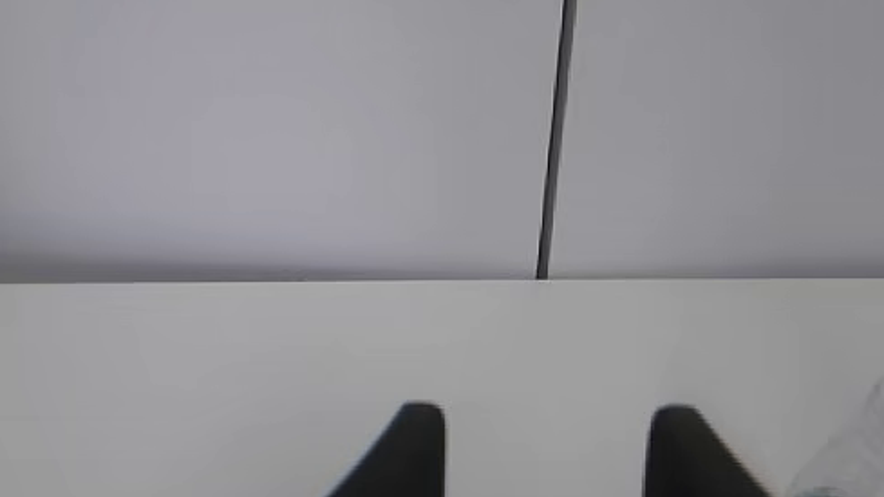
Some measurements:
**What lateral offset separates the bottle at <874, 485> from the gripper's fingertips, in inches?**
Should be 4.8 in to the right.

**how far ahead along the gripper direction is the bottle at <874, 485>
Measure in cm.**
The bottle at <874, 485>: 17.5 cm.

